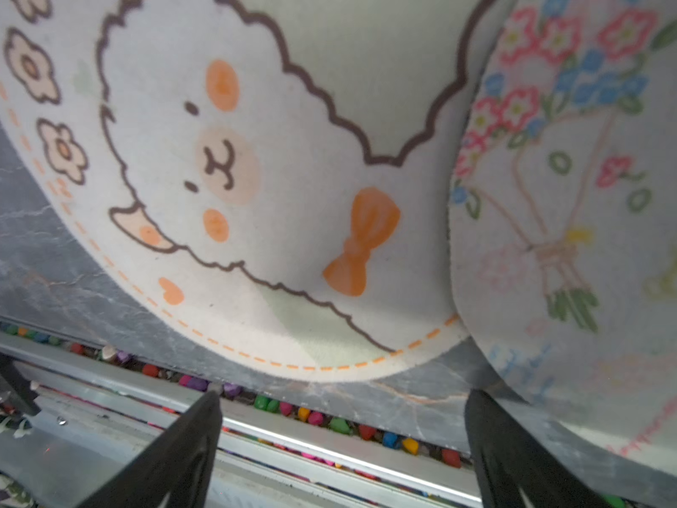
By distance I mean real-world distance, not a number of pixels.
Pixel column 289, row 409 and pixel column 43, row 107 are 16.9 cm apart.
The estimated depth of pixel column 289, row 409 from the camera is 17.3 cm.
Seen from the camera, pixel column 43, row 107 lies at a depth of 9.4 cm.
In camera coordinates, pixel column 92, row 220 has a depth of 11.5 cm.
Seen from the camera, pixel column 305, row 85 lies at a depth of 6.8 cm.
